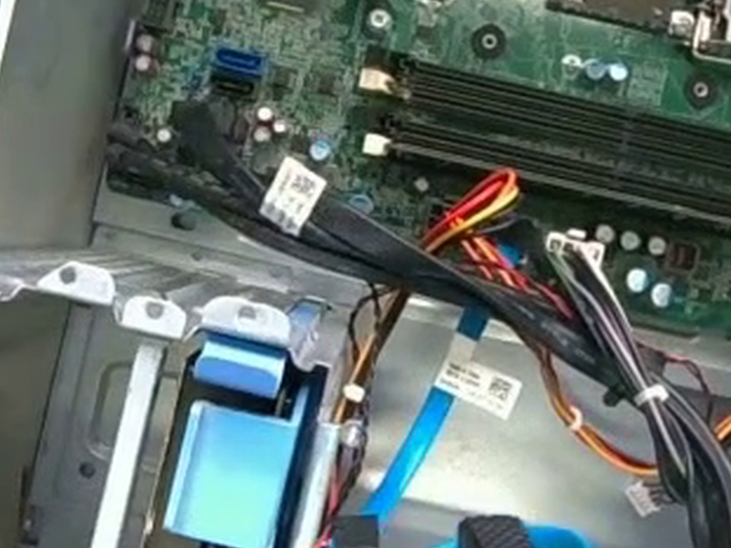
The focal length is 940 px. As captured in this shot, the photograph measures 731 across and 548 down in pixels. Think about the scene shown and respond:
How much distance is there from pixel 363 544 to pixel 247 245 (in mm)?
192

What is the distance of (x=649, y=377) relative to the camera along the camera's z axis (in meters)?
0.259

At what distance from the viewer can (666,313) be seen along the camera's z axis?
32.3 cm

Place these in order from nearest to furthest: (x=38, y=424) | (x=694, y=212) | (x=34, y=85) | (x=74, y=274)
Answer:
(x=74, y=274), (x=34, y=85), (x=694, y=212), (x=38, y=424)

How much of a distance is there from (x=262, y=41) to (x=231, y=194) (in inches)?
3.18

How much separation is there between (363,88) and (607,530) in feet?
0.596

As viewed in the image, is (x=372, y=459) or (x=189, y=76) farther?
(x=372, y=459)

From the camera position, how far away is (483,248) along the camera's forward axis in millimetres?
276

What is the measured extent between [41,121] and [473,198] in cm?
12.0

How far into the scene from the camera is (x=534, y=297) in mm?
272

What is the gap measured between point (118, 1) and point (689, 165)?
19.6cm

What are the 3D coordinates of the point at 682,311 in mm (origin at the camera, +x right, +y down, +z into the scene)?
(109, 13, 324)

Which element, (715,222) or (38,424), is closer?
(715,222)

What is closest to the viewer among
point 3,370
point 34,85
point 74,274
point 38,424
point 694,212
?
point 74,274

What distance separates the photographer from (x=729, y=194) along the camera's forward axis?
0.312 meters

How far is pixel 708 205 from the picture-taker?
1.021 ft

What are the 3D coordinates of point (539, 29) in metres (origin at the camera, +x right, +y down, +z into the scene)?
(0.060, -0.085, 0.318)

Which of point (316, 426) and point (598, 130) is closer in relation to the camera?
point (316, 426)

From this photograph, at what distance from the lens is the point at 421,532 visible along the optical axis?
13.59 inches

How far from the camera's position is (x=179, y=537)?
0.628 feet

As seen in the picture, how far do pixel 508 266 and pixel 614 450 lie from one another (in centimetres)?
9.3

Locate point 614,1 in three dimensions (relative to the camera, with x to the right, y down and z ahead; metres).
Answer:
(0.086, -0.094, 0.315)

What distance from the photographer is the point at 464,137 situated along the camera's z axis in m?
0.313
